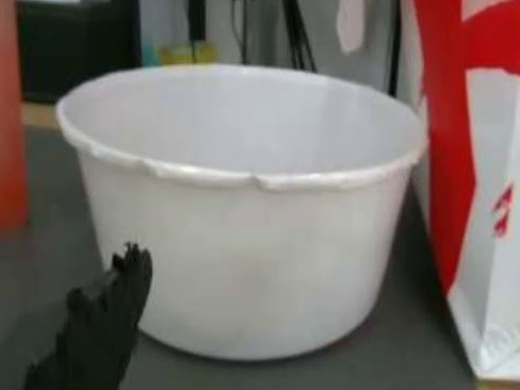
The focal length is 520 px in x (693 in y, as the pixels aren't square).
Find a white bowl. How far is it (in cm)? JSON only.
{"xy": [243, 205], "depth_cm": 25.2}
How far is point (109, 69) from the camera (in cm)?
72.9
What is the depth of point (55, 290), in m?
0.375
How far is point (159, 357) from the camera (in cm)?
29.8
